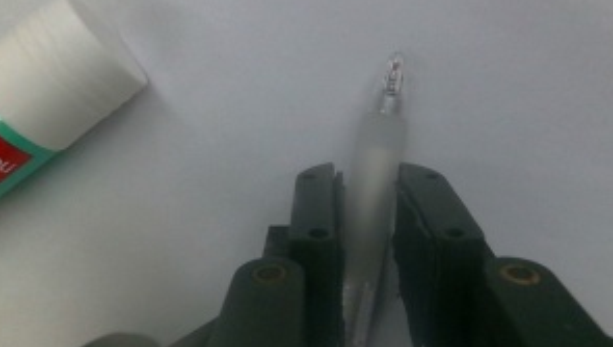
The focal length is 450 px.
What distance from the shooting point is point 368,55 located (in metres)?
0.113

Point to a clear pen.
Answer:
[379,138]

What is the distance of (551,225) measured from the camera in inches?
4.17

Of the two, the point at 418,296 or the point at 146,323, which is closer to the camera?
the point at 418,296

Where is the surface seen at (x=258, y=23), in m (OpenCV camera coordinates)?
(-0.012, -0.038, 0.116)

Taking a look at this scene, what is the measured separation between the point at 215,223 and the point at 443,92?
6.5 centimetres

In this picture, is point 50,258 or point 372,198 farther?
point 50,258

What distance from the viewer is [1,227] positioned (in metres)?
0.116

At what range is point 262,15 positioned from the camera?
11.6 cm

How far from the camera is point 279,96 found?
0.114m

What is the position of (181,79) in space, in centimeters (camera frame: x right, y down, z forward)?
(-3.1, -2.4, 11.6)

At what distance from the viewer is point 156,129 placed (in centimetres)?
11.5

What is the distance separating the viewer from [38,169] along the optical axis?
0.383 ft

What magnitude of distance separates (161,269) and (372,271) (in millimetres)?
54

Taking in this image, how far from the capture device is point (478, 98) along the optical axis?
0.110 m

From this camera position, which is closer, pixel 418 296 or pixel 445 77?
pixel 418 296

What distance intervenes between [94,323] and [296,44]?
8.5 centimetres
